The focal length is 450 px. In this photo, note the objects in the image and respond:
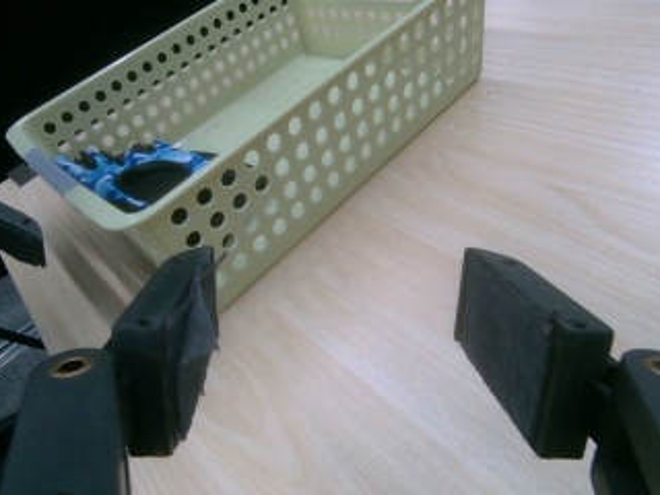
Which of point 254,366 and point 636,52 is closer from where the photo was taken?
point 254,366

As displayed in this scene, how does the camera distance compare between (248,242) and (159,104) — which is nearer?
(248,242)

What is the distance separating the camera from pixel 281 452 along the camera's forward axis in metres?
0.187

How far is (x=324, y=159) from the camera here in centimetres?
25.6

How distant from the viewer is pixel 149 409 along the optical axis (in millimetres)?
67

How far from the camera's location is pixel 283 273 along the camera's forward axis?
256mm

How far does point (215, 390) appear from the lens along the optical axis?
21.5 cm

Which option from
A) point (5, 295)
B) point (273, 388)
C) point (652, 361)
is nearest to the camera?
point (652, 361)

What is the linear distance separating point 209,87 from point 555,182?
291mm

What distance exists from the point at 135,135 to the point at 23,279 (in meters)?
0.142

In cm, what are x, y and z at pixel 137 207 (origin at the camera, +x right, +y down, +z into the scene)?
(-11.4, -2.4, 25.7)

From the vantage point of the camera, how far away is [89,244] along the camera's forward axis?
32.3 cm

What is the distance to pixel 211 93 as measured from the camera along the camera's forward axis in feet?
1.306

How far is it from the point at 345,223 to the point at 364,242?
0.79 inches

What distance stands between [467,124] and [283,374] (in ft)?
0.682

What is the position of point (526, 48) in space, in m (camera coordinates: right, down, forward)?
(0.152, -0.154, 0.358)

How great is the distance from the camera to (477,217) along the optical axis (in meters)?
0.252
